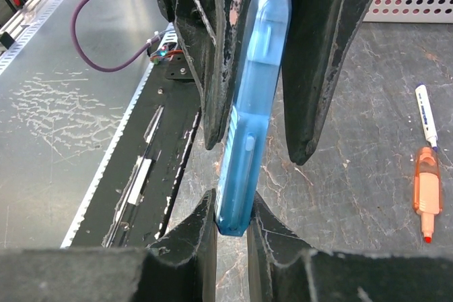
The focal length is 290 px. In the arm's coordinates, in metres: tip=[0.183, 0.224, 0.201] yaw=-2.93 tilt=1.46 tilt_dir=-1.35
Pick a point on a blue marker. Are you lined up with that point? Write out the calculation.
Blue marker: pixel (260, 58)
Going straight down, the gripper lands at: (233, 195)
Error right in the image ≈ 0.020 m
Error up in the image ≈ 0.007 m
Image right, in the arm's axes = (cos(yaw), sin(yaw)) = (cos(-2.93), sin(-2.93)) = (-0.978, -0.210)
Image up, in the arm's axes = (-sin(yaw), cos(yaw)) = (0.210, -0.978)
Move = error right × image right + error up × image up = 0.020 × (-0.978, -0.210) + 0.007 × (0.210, -0.978) = (-0.018, -0.011) m
Goal = tip + move = (0.183, 0.224) + (-0.018, -0.011) = (0.165, 0.213) m
Distance to move = √((-0.018)² + (-0.011)²) = 0.021 m
Lined up (within 0.02 m)? 0.021 ≥ 0.02, so no
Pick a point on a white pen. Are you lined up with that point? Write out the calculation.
White pen: pixel (429, 126)
Going straight down, the gripper lands at: (233, 195)
Error right in the image ≈ 0.222 m
Error up in the image ≈ 0.167 m
Image right, in the arm's axes = (cos(yaw), sin(yaw)) = (cos(-2.93), sin(-2.93)) = (-0.978, -0.210)
Image up, in the arm's axes = (-sin(yaw), cos(yaw)) = (0.210, -0.978)
Move = error right × image right + error up × image up = 0.222 × (-0.978, -0.210) + 0.167 × (0.210, -0.978) = (-0.182, -0.210) m
Goal = tip + move = (0.183, 0.224) + (-0.182, -0.210) = (0.001, 0.014) m
Distance to move = √((-0.182)² + (-0.210)²) = 0.278 m
Lined up (within 0.02 m)? 0.278 ≥ 0.02, so no
